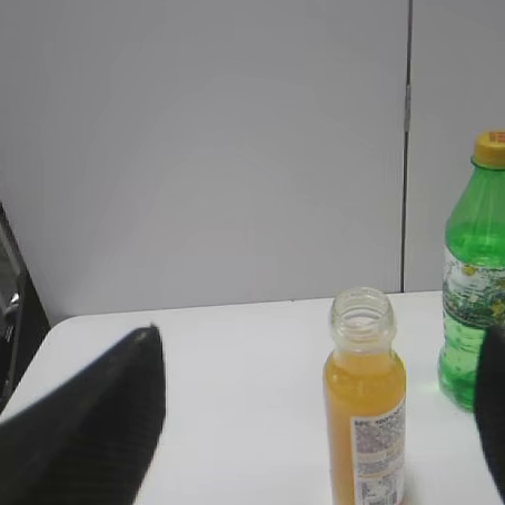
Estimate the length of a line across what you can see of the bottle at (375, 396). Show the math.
Real size ≈ 4.8 cm
Opposite edges: (325, 396), (404, 396)
Size in pixels = 404 - 325 = 79 px
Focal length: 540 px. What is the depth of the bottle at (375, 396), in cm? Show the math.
Depth = focal length · real size / size in pixels = 540 · 4.8 / 79 = 32.8 cm
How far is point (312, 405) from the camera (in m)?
0.49
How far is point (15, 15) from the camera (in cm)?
45.4
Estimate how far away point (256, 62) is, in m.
0.48
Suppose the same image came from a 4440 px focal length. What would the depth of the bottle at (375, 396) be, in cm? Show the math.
Depth = focal length · real size / size in pixels = 4440 · 4.8 / 79 = 269.8 cm
